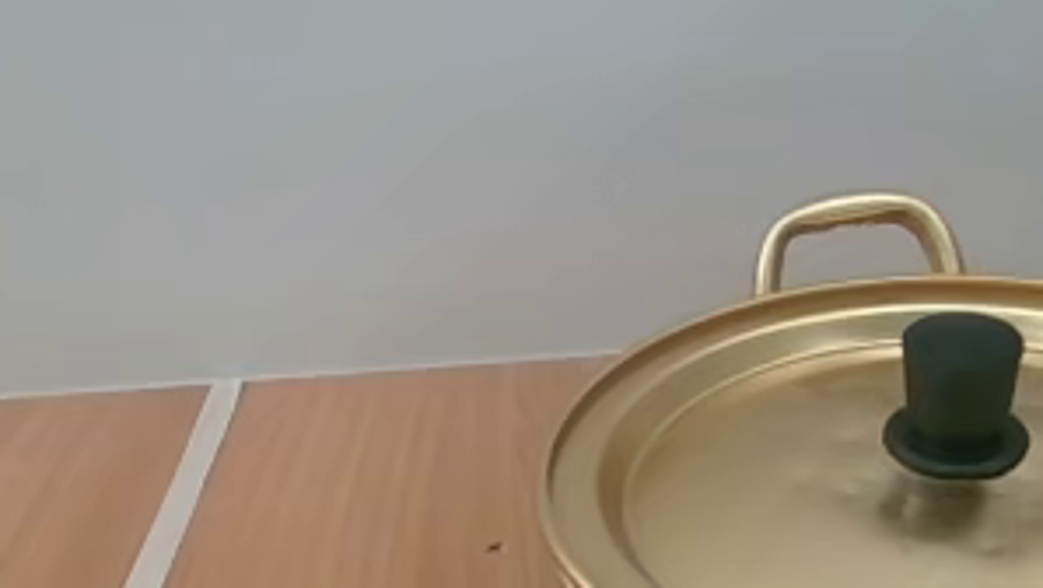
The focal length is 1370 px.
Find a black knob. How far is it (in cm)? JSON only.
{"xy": [957, 428], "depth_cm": 26.4}
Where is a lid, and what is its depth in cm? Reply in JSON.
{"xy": [799, 498], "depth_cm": 27.0}
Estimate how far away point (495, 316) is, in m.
0.49
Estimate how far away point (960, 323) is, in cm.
26.7
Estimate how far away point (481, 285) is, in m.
0.49
